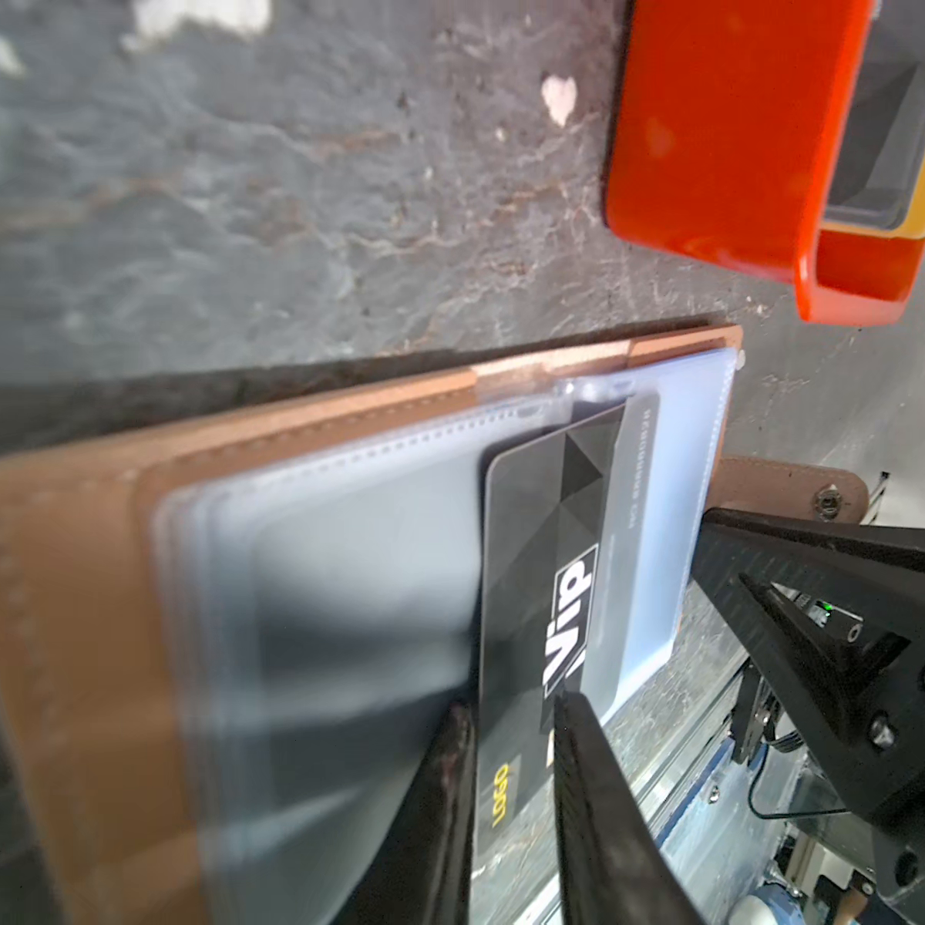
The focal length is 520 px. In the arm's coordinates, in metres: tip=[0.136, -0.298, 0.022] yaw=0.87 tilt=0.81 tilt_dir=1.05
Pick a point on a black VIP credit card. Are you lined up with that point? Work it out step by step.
Black VIP credit card: at (550, 476)
Spot straight below the gripper: (492, 721)
Error right in the picture ≈ 0.015 m
Error up in the picture ≈ 0.043 m
Picture right, in the arm's axes = (cos(yaw), sin(yaw)) = (cos(0.87), sin(0.87)) = (0.645, 0.764)
Picture up, in the arm's axes = (-sin(yaw), cos(yaw)) = (-0.764, 0.645)
Move = error right × picture right + error up × picture up = 0.015 × (0.645, 0.764) + 0.043 × (-0.764, 0.645) = (-0.023, 0.039) m
New position = tip + move = (0.136, -0.298) + (-0.023, 0.039) = (0.113, -0.259) m
Distance to move = √((-0.023)² + 0.039²) = 0.045 m
Lined up (within 0.02 m)? 0.045 ≥ 0.02, so no
